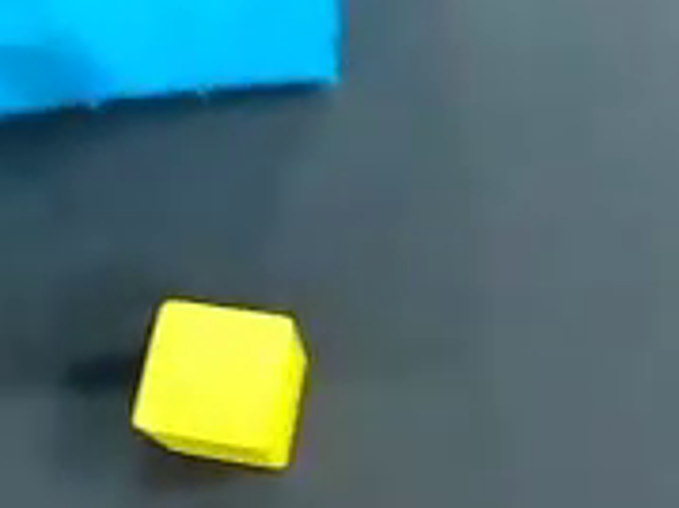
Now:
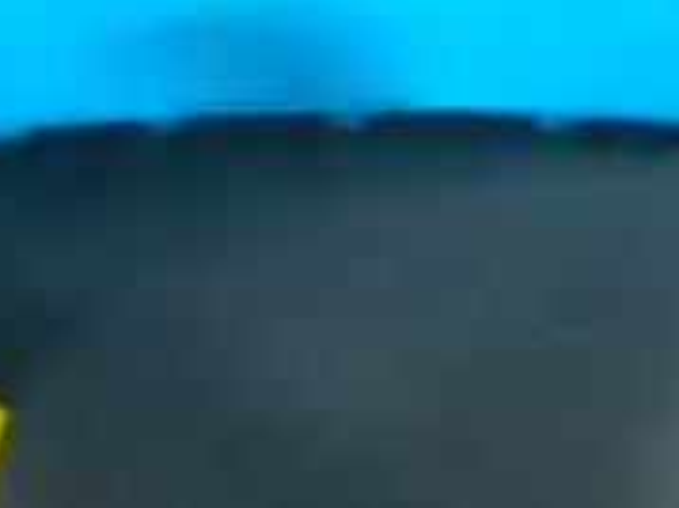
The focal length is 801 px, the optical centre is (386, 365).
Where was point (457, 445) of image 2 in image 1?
[147, 277]
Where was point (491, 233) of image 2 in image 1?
[168, 162]
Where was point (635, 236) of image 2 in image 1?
[251, 153]
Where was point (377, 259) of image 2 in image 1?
[106, 184]
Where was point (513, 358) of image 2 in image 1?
[179, 227]
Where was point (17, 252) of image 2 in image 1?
out of view
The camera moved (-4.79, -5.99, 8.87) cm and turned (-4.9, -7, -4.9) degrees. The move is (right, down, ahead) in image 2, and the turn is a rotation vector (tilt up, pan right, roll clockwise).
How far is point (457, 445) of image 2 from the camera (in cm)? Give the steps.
Match in image 1: (147, 277)
Lens distortion: too large to triangulate
Estimated depth ~ 12.8 cm
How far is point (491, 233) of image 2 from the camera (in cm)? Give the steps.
Match in image 1: (168, 162)
Lens distortion: too large to triangulate
Estimated depth ~ 13.3 cm
